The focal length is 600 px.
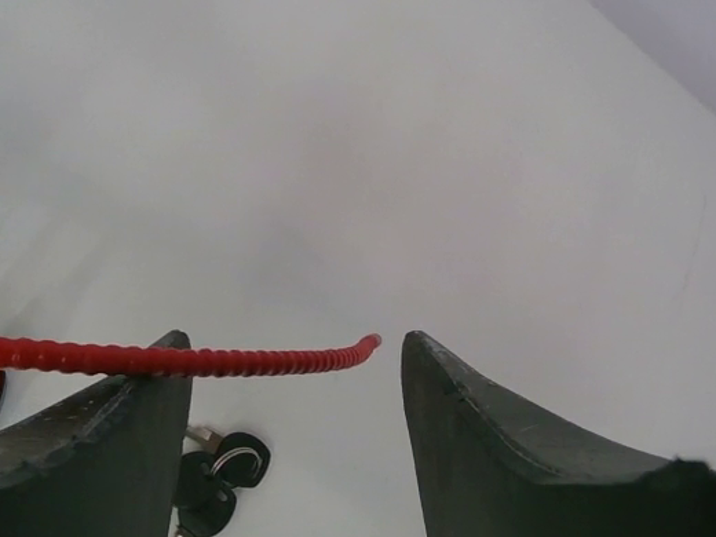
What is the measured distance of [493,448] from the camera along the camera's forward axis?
8.0 cm

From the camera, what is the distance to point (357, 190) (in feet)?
1.094

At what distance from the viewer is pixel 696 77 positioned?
1.704ft

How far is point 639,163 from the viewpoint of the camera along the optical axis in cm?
45.8

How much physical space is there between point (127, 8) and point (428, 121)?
7.31 inches

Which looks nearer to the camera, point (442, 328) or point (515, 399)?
point (515, 399)

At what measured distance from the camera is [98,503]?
78mm

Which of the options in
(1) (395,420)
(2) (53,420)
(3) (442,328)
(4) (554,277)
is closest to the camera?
(2) (53,420)

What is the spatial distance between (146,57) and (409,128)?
0.516ft

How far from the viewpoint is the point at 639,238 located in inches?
17.01

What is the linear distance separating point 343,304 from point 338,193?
0.063 metres

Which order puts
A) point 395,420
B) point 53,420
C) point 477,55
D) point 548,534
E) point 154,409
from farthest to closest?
point 477,55, point 395,420, point 154,409, point 53,420, point 548,534

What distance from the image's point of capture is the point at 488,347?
0.342 m

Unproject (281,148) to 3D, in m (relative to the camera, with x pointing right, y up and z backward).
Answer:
(-0.042, 0.065, -0.319)

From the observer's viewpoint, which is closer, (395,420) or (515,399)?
(515,399)

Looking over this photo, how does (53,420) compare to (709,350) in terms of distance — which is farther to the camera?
(709,350)

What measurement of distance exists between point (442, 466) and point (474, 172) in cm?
29.4

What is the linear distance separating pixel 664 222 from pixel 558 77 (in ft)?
0.425

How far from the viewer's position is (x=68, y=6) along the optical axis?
286 mm

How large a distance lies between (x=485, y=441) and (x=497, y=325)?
27.5 cm

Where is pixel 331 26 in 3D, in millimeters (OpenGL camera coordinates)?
(-17, 147, -361)

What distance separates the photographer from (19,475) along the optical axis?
60 mm

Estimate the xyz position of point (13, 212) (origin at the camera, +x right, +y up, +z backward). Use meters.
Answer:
(-0.151, 0.025, -0.245)
